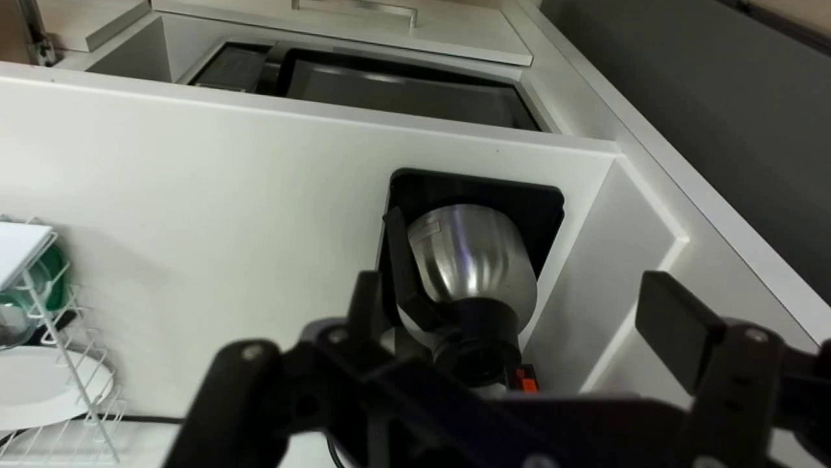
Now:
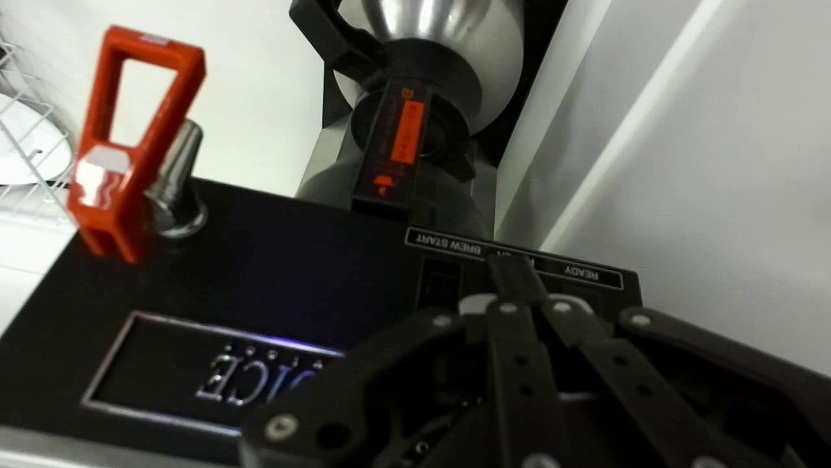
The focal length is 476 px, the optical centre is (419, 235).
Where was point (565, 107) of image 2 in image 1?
[555, 299]
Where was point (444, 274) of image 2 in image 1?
out of view
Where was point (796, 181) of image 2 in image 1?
hidden
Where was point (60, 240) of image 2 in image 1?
out of view
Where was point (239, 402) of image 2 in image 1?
out of view
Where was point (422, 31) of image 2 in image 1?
[472, 292]
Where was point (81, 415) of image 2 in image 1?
out of view
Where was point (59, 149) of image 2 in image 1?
[108, 385]
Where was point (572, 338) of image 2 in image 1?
on the gripper
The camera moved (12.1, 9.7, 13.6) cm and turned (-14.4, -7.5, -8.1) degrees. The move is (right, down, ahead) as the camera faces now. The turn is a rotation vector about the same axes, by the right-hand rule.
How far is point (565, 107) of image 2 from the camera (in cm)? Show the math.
Same point in image 1: (555, 299)
Lens distortion: small
Corrected for the turn = (555, 299) rotated by (14.4, 7.5, 8.1) degrees = (622, 203)
Disparity in y = 203 - 107 = 96 px
Pixels from centre = 203 - 235 = -32 px
Depth = (focal length · move down - pixels from centre · move ahead) / disparity = (476 · 9.7 - (-32) · 13.6) / 96 = (4617.2 - (-435.2)) / 96 = 5052.4 / 96 = 52.6 cm
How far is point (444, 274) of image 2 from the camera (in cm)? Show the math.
Same point in image 1: out of view, so can't triangulate
Estimated depth ≈ 18.4 cm
